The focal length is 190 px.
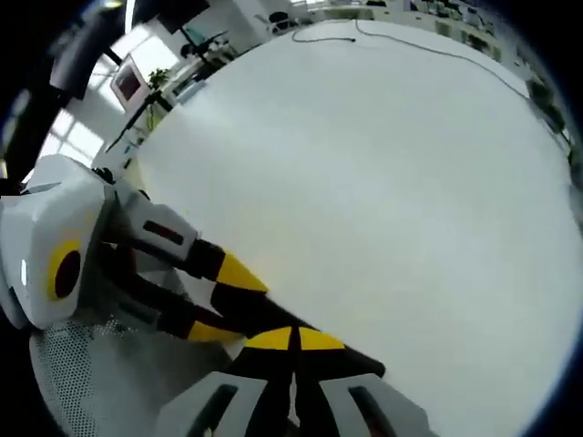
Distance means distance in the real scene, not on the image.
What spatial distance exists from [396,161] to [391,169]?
0.042ft

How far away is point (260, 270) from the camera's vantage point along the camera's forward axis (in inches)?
6.54

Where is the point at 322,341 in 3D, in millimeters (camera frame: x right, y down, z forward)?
(15, 51, 82)

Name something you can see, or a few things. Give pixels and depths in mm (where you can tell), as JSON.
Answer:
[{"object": "white table", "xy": [383, 182], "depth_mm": 154}, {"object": "remote control", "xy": [260, 311], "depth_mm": 141}, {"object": "thin cable", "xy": [376, 35]}]

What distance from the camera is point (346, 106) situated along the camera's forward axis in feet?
0.658

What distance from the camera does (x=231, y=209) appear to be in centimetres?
20.1

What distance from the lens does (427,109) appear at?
0.524ft

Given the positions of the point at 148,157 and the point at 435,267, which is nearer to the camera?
the point at 435,267

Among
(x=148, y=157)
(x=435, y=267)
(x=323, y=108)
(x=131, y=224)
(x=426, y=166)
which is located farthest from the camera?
(x=148, y=157)

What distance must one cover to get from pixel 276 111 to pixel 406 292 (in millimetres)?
278

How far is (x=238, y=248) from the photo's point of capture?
0.182 m

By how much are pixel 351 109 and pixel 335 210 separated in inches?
5.76

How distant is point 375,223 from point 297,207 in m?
0.071

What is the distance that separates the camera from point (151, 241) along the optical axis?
0.093 m

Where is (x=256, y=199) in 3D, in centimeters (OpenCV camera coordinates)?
(-3.6, -3.7, 19.4)

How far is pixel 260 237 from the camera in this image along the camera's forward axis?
177mm

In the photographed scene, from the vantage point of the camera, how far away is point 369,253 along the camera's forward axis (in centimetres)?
14.0

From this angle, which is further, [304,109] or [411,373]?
[304,109]
